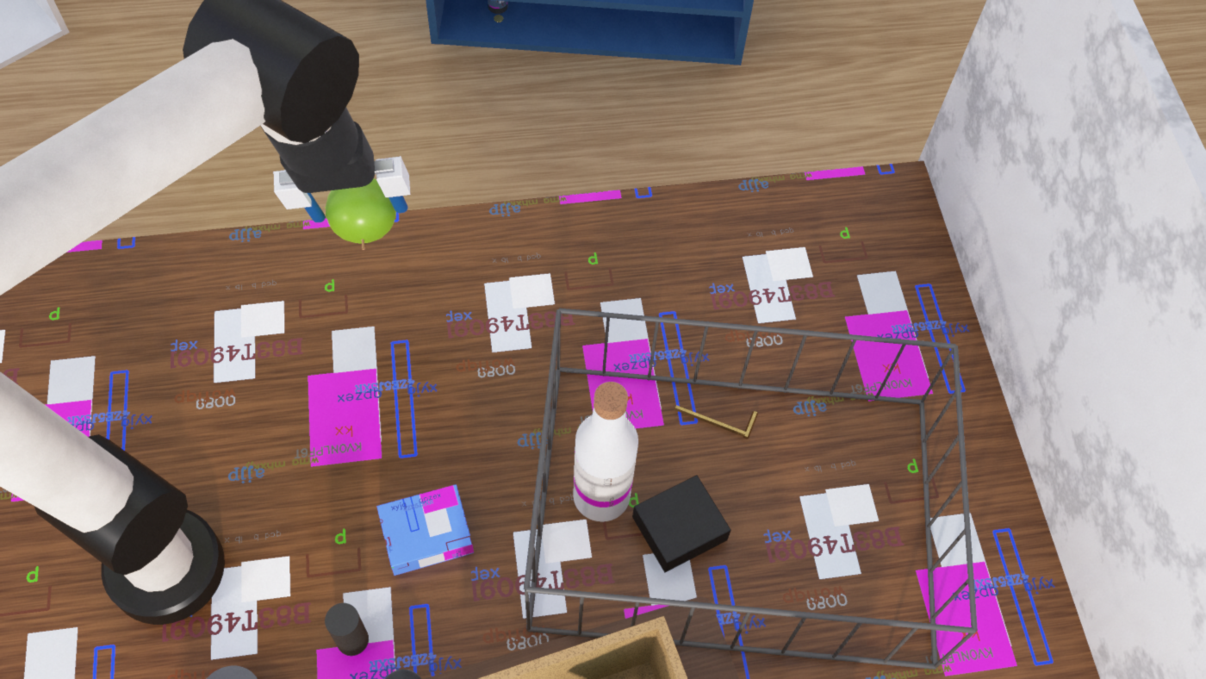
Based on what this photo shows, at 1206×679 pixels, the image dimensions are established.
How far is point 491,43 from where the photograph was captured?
257.6cm

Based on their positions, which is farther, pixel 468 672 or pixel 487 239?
pixel 487 239

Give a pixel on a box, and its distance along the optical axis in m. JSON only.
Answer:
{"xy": [680, 523], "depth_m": 1.231}

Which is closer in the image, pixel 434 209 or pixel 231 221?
pixel 434 209

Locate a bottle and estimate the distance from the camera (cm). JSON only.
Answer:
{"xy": [605, 456], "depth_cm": 113.1}

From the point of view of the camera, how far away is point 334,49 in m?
0.87

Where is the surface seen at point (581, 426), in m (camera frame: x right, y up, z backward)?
(-0.020, -0.082, -1.151)

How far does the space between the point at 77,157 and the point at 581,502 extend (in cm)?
63.0

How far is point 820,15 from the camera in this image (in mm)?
2668

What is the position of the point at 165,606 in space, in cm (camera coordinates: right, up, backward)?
(-42.1, -25.7, -116.8)

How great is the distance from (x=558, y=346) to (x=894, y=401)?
0.38 m

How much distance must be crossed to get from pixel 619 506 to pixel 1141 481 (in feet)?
1.61

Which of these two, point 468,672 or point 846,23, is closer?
point 468,672

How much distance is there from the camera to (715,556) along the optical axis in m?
1.25

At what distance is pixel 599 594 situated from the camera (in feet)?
3.57

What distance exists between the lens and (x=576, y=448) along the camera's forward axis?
3.785 feet

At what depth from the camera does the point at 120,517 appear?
1.01 meters

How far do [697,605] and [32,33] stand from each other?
2129mm

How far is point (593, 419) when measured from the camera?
1.11 m
